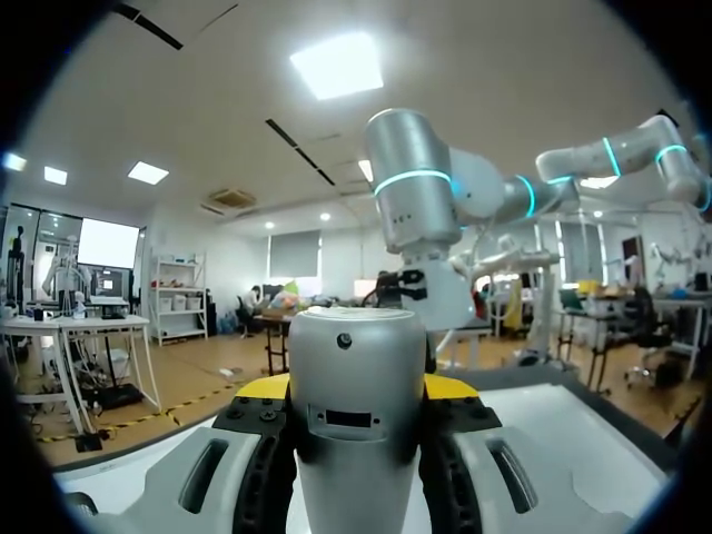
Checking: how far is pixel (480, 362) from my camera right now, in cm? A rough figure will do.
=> 254 centimeters
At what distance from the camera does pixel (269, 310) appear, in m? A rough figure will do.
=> 1.97 meters
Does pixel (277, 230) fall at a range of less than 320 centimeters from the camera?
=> no
